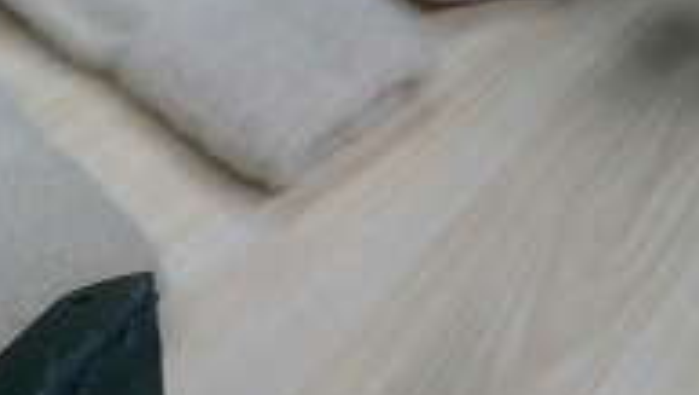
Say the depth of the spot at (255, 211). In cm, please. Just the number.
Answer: 18
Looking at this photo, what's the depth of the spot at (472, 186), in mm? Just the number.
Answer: 213
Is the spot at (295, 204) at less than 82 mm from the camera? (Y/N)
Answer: N
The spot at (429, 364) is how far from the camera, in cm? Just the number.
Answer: 17
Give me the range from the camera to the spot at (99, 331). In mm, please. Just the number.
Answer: 81
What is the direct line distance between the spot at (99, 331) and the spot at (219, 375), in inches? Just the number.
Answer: 3
